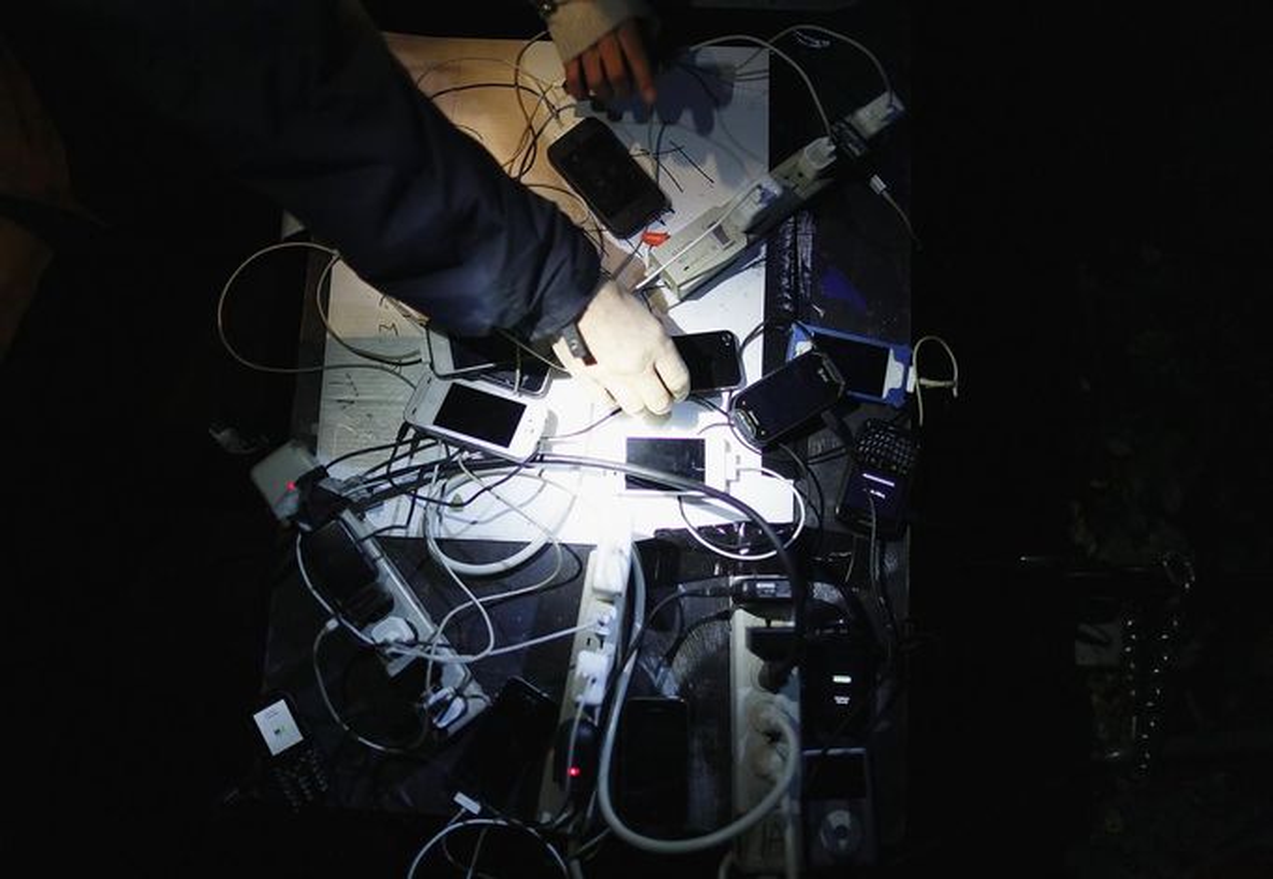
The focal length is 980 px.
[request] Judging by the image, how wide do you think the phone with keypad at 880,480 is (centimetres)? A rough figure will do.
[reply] 6
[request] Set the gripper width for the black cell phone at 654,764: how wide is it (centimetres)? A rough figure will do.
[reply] 6
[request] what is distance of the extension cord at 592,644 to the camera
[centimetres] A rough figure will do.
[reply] 88
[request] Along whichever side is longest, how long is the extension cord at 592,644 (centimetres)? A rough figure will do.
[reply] 27
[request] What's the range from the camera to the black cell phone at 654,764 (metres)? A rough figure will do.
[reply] 0.86
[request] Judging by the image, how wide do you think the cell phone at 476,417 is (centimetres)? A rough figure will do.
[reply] 6
